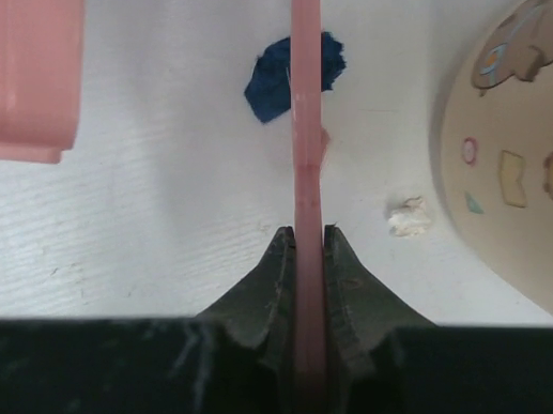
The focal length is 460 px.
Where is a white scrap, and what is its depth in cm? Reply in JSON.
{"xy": [410, 220], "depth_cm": 29.7}
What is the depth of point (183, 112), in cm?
25.5
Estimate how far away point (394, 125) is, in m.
0.28
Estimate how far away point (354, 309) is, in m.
0.08
